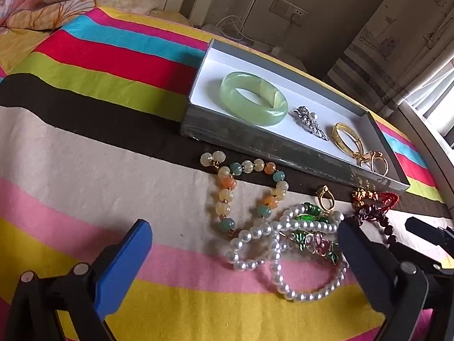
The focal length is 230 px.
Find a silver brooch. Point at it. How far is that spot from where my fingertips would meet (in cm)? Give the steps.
Where the fingertips would meet: pixel (244, 217), depth ≈ 13.1 cm
Silver brooch: pixel (307, 119), depth ≈ 26.9 cm
Ahead = object depth − fingertip depth = 26.9 − 13.1 = 13.8 cm
Right of the fingertips ≈ 7.8 cm
Down from the fingertips ≈ -8.3 cm
Straight-line distance = √(ahead² + right² + down²) = √(13.8² + 7.8² + (-8.3)²) = 17.9 cm
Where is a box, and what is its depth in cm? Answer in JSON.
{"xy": [285, 142], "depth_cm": 18.2}
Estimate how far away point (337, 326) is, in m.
0.119
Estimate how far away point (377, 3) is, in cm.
78.8
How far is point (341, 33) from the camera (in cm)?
94.3
